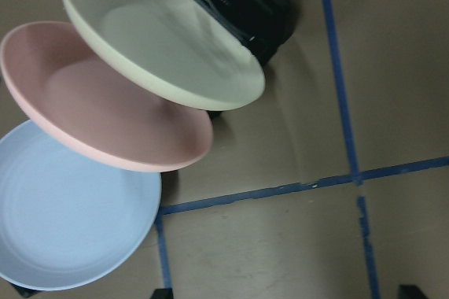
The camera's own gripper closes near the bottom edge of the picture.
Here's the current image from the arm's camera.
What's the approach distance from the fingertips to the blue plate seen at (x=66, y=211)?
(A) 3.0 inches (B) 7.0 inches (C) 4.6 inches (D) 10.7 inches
D
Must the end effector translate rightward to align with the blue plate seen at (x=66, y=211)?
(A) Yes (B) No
B
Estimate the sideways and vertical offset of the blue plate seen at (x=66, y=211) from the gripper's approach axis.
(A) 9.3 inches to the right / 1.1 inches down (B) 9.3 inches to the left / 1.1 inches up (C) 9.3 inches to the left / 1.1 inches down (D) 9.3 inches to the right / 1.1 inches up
C
